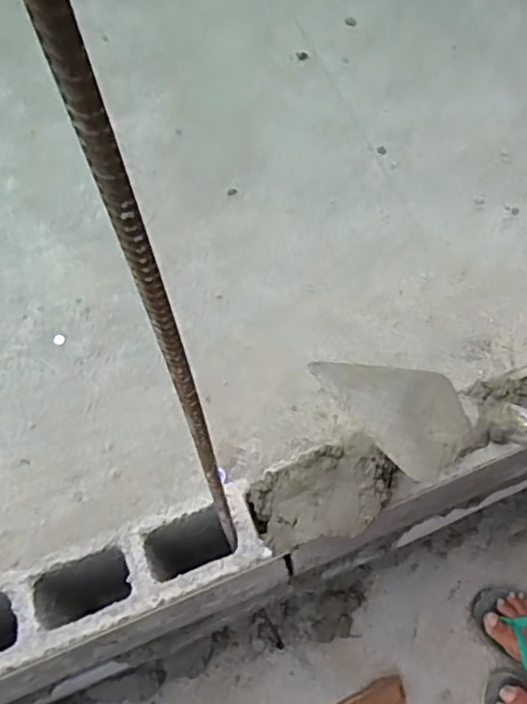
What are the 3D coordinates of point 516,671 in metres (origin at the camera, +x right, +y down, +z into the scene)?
(0.419, 0.525, 1.000)

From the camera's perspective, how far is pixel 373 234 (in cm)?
144.2

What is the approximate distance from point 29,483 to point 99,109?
1.126m

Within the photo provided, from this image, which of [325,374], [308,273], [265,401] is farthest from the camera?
[308,273]

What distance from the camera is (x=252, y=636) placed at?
3.454ft

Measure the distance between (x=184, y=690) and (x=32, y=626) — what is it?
0.472 metres

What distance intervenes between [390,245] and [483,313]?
0.267 metres

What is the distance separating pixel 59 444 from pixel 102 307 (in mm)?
321

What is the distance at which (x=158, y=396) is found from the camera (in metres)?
1.318

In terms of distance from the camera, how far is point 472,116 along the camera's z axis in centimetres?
155.5

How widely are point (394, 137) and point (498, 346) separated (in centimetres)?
61.0

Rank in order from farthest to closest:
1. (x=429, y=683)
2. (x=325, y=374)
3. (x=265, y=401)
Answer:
(x=265, y=401) > (x=429, y=683) > (x=325, y=374)

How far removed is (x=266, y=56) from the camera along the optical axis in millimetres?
1634

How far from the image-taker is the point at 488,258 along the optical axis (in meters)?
1.400

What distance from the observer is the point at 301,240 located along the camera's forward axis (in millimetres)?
1438

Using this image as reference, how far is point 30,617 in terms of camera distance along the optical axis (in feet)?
2.207

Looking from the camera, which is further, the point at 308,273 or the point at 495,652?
the point at 308,273

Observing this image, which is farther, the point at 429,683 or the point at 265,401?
the point at 265,401

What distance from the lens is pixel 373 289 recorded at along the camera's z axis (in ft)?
4.461

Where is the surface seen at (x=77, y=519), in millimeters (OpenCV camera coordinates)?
(-318, 293, 1169)

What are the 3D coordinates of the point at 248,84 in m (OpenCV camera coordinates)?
(-0.029, -0.656, 1.563)

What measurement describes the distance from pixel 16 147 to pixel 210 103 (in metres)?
0.552

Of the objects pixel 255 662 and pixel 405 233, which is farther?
pixel 405 233
